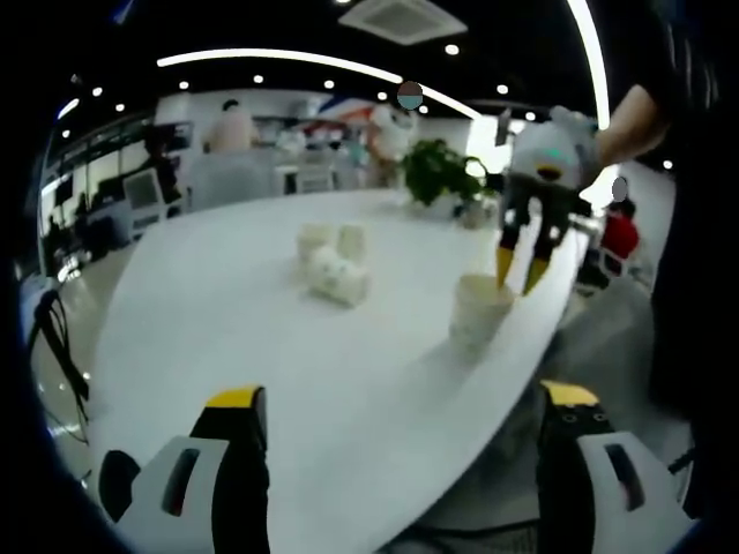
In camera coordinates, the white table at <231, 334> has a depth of 0.278 m.
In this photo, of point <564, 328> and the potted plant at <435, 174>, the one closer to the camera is point <564, 328>.
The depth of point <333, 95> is 4.195 m.
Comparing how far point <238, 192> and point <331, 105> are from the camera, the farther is point <331, 105>.
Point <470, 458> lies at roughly 0.180 m from the camera.
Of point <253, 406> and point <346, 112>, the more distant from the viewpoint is point <346, 112>.
